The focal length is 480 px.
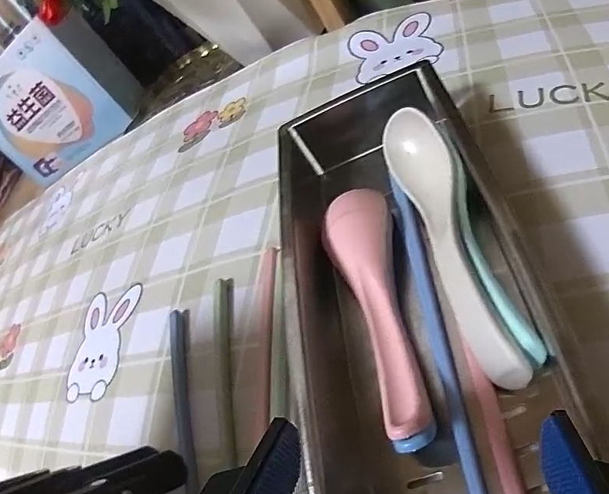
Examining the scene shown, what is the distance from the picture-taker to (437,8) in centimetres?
37.3

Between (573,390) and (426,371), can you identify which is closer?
(573,390)

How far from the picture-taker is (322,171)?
29.7 centimetres

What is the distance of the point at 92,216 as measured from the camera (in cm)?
48.0

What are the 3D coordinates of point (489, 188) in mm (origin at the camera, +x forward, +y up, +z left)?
(174, 24, -70)

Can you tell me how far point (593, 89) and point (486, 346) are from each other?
182 mm

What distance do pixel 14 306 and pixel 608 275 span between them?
57.6 centimetres

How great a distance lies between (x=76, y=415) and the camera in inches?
11.98

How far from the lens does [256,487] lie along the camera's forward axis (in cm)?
8.8

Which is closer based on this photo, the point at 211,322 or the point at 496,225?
the point at 496,225

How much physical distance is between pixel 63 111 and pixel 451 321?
683mm

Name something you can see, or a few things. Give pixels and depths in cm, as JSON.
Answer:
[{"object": "pink spoon", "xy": [372, 292], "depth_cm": 20.4}, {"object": "printed box", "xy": [44, 115], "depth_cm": 65.5}, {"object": "white spoon", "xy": [447, 232], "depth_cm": 18.9}, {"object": "blue chopstick", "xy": [463, 416], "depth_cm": 16.1}, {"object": "steel tray", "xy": [340, 340], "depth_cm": 21.0}]

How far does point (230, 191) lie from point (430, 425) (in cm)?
23.9

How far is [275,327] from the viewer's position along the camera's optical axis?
24.5 cm

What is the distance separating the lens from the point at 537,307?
0.136m

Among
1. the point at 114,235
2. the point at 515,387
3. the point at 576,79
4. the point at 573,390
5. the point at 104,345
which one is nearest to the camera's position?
the point at 573,390

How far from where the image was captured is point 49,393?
13.45 inches

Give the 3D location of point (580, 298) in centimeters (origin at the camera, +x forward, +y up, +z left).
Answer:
(16.8, -1.9, -11.0)
